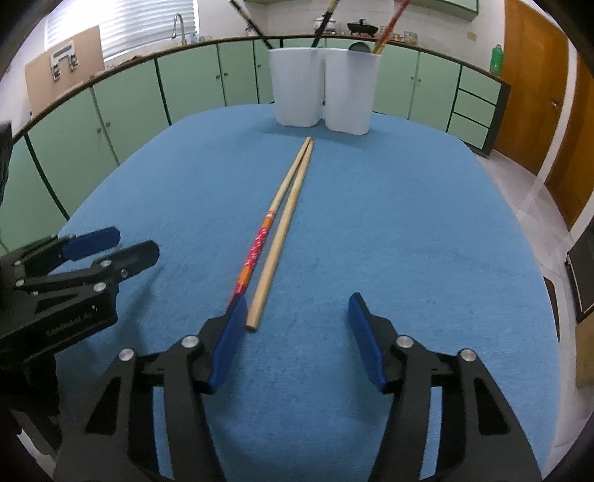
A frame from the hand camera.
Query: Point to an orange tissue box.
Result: not visible
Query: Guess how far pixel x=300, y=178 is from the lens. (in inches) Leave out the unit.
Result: 8.1
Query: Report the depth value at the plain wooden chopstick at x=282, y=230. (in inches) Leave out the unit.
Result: 6.4
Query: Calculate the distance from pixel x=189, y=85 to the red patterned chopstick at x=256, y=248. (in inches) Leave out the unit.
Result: 61.8
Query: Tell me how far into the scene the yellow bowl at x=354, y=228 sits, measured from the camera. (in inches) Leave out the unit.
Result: not visible
